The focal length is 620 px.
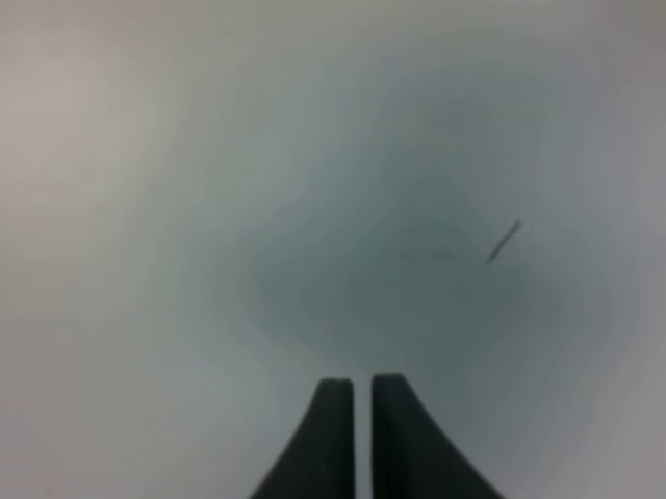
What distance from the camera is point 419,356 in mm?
265

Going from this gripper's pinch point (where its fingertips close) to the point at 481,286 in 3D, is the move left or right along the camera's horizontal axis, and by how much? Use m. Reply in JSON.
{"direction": "right", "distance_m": 0.059}

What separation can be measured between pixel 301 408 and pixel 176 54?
0.146 metres

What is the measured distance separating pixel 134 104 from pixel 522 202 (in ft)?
0.515

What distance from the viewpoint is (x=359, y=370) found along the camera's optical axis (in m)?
0.261

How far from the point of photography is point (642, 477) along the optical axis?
0.975 ft

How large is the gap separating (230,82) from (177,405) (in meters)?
0.127

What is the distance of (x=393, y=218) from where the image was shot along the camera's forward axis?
0.827ft

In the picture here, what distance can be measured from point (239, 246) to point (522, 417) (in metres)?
0.147

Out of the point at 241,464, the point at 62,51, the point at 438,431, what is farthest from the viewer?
the point at 241,464

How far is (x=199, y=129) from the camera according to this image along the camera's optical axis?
232 millimetres

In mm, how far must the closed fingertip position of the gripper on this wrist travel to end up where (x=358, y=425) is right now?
153

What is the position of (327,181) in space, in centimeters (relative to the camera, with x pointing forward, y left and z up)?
(24.4, 0.1, 2.8)

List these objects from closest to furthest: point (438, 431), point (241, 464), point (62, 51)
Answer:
point (438, 431) → point (62, 51) → point (241, 464)

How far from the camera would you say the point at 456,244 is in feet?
0.849

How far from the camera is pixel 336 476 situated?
0.083m

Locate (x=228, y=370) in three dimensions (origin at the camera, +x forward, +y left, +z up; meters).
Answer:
(0.251, 0.041, -0.047)

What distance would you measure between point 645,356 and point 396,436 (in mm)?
235

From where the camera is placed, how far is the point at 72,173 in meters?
0.228

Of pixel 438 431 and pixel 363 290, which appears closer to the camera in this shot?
pixel 438 431

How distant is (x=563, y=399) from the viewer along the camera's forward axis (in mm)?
282

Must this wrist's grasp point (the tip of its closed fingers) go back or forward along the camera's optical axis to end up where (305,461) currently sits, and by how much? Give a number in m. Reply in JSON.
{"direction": "back", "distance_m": 0.033}

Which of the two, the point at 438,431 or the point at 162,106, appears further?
the point at 162,106

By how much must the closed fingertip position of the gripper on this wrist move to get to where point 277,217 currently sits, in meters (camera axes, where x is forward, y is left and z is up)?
(0.124, 0.025, 0.045)

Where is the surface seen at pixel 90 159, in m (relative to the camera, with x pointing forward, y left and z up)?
(0.228, 0.087, 0.034)

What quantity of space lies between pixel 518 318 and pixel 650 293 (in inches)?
2.45

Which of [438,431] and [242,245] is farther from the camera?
[242,245]
